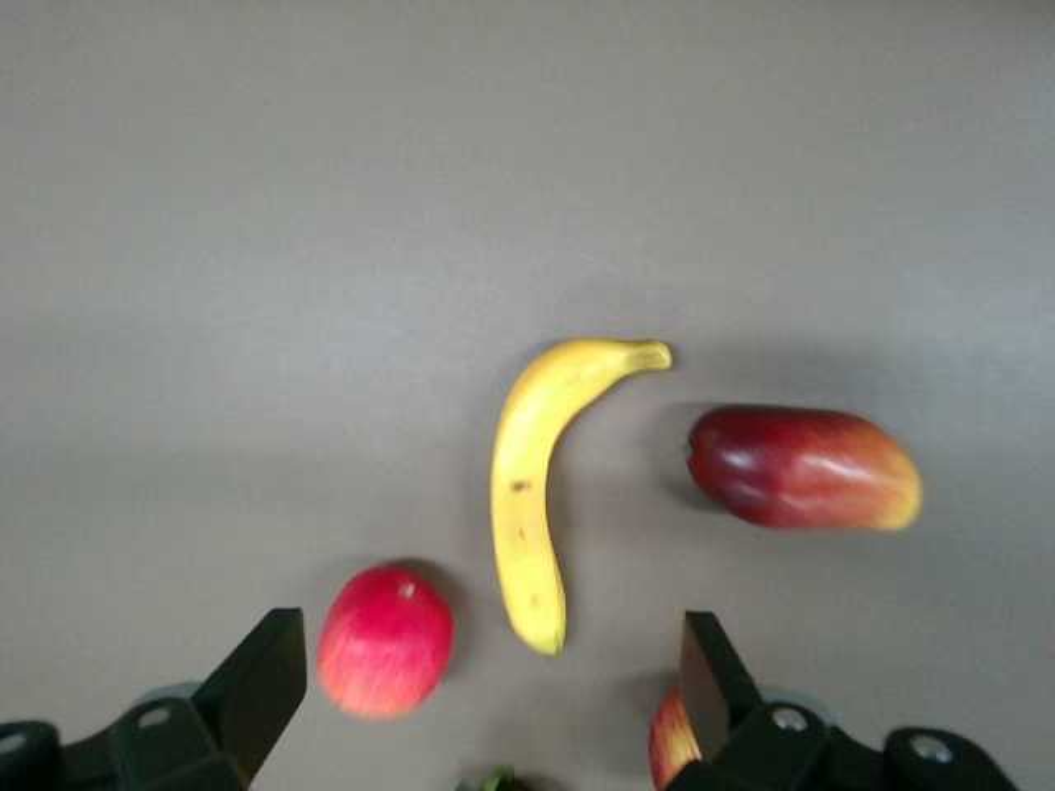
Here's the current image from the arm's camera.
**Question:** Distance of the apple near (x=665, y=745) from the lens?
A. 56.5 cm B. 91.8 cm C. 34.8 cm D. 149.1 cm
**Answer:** C

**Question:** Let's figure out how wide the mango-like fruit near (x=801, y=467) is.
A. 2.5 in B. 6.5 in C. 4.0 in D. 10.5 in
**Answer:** A

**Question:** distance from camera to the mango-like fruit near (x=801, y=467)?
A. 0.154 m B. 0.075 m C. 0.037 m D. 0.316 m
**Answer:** D

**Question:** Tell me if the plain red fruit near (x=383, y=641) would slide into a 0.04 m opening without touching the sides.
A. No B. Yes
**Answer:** A

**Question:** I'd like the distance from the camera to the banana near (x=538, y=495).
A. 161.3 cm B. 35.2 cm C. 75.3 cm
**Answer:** B

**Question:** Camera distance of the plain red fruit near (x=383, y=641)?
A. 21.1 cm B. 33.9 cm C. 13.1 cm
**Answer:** B

